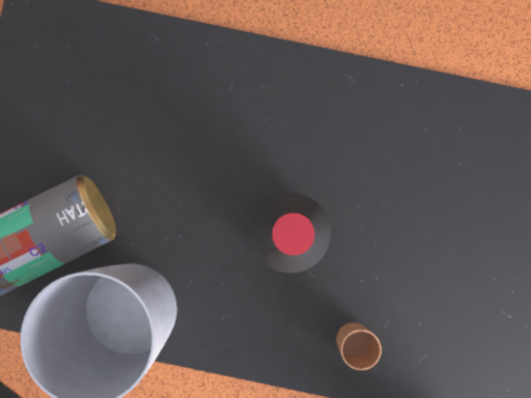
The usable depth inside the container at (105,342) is 15.2 centimeters.
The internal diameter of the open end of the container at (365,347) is 3.3 centimeters.
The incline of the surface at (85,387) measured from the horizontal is 89 deg.
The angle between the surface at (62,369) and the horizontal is 89 deg.
